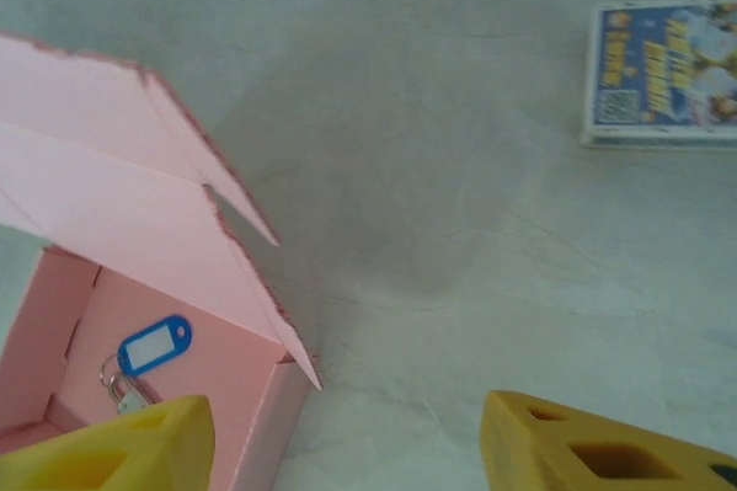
**Question:** What move in the gripper's own frame would carry the fingertips to the paper box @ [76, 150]? In cm, please.
**Answer:** left 7.8 cm / up 3.4 cm / forward 6.9 cm

**Question:** Report the distance the padlock lies ahead of the fingertips along the gripper's heading. In cm, please.
**Answer:** 13.7 cm

**Question:** For the blue plastic key tag, what's the left/right correction for the gripper? In cm, please.
**Answer:** left 9.8 cm

**Question:** Identify whether the padlock is left or right of the gripper in the image.
**Answer:** left

**Question:** Distance from the jaw tips to the blue plastic key tag along the approach axis? In cm, please.
**Answer:** 14.5 cm

